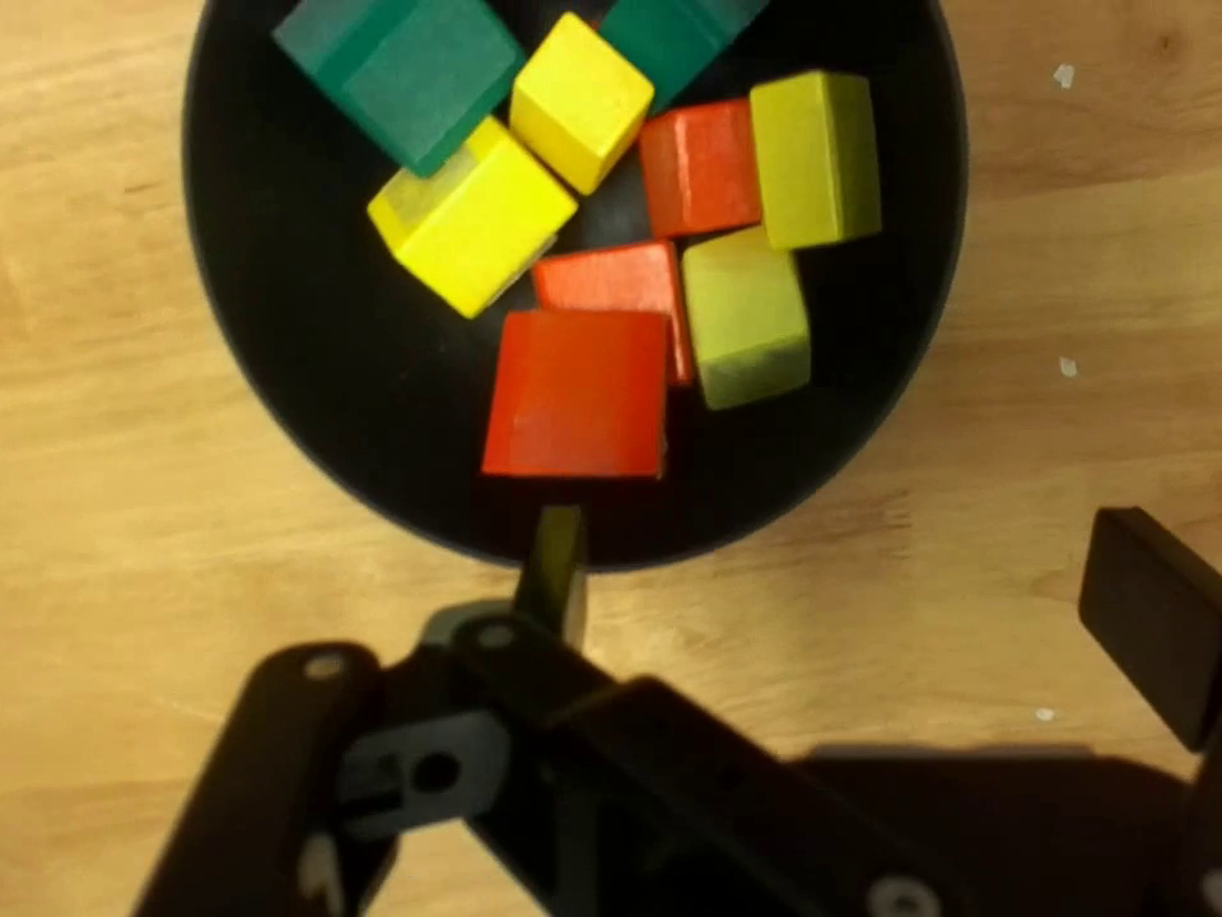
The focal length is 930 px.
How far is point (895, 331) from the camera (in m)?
0.212
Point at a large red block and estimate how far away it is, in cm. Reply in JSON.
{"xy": [577, 395], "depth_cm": 22.0}
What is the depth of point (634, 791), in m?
0.084
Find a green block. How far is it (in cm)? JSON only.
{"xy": [433, 83], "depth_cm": 21.7}
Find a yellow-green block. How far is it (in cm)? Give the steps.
Position in the image: (815, 158)
Endpoints: (807, 73), (825, 244)
Span in pixels = √((825 − 807)² + (244 − 73)²) = 172 px
Real span ≈ 3.7 cm
Distance from the camera = focal length × real span ÷ span in pixels = 930 × 3.7 ÷ 172 = 20.0 cm
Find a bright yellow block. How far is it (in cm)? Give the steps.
Position in the image: (582, 103)
Endpoints: (527, 63), (629, 146)
Span in pixels = √((629 − 527)² + (146 − 63)²) = 132 px
Real span ≈ 3.0 cm
Distance from the camera = focal length × real span ÷ span in pixels = 930 × 3.0 ÷ 132 = 21.1 cm
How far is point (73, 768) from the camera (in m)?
0.328
